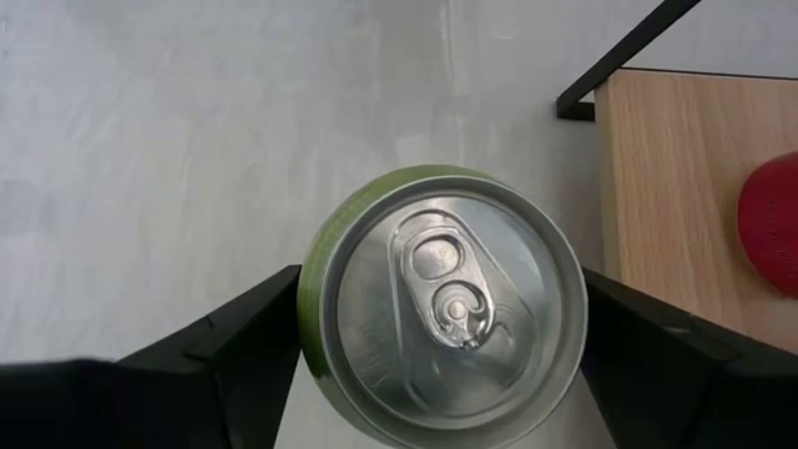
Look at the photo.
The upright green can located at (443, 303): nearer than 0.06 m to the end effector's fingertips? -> yep
